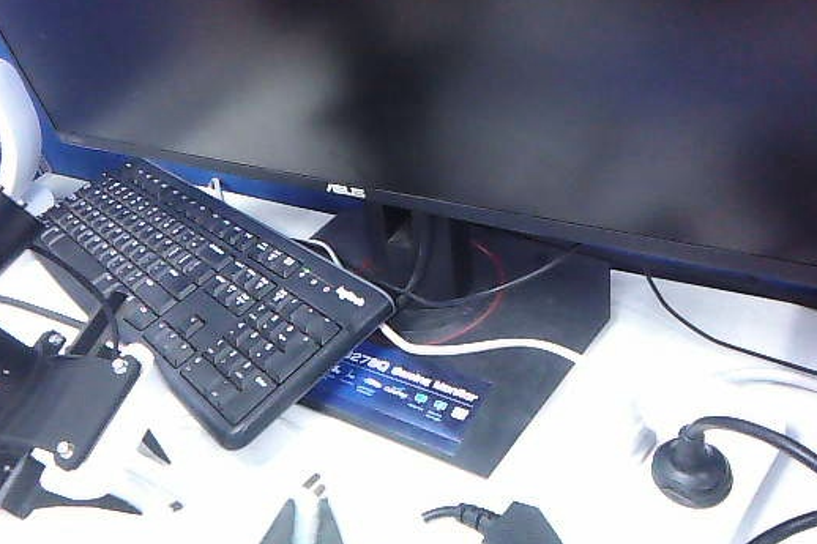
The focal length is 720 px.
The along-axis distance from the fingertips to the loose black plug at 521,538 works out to 0.156 meters.
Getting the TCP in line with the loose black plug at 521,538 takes 0.077 meters to the right and 0.226 meters down.
